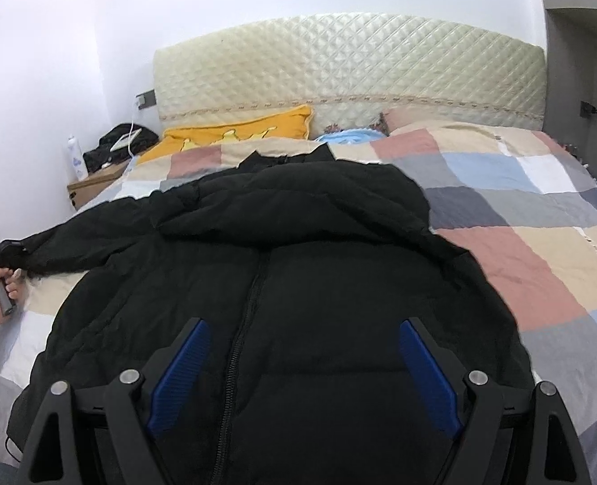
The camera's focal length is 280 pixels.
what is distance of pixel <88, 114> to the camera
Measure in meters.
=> 1.058 m.
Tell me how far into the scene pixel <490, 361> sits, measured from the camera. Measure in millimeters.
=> 181 mm.
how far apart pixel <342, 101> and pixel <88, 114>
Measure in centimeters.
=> 133.9 cm.
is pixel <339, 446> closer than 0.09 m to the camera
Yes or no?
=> No.
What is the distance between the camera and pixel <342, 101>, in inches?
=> 37.5 in.
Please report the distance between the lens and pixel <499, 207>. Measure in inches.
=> 19.0 in.
